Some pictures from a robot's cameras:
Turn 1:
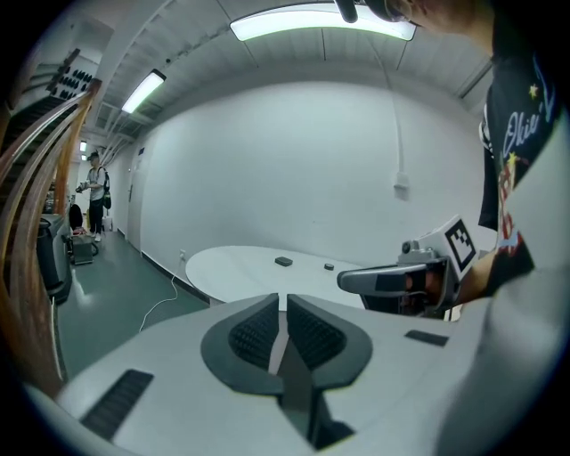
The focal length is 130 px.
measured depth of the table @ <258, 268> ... 53.9 centimeters
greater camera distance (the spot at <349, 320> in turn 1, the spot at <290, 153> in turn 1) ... the spot at <290, 153> in turn 1
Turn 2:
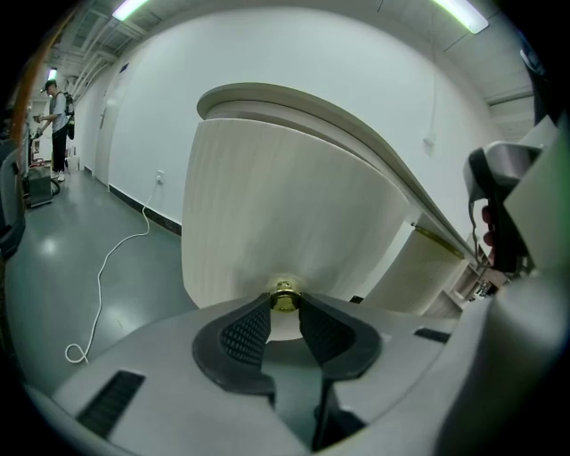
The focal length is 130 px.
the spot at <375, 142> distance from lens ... 11.8 centimeters
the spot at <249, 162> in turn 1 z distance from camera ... 97.2 centimeters
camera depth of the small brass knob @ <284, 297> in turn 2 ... 10.6 centimeters
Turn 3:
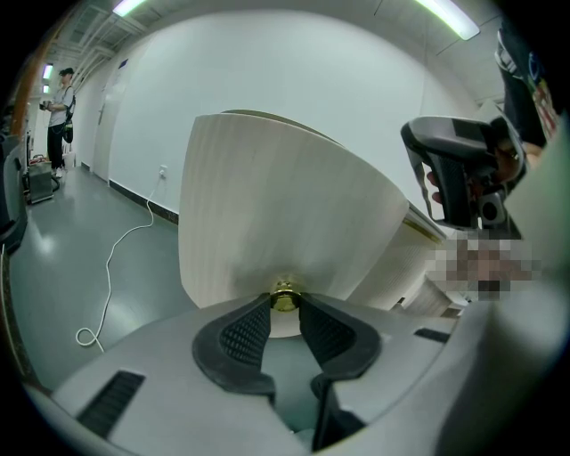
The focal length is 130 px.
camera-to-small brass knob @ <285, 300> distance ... 10.6 centimeters
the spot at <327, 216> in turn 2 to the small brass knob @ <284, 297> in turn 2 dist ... 7.6 centimeters
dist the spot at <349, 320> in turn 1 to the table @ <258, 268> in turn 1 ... 51.2 centimeters
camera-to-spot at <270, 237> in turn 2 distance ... 11.3 centimeters
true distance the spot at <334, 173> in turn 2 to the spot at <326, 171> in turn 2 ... 0.7 centimeters
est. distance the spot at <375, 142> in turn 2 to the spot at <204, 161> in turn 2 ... 17.8 centimeters
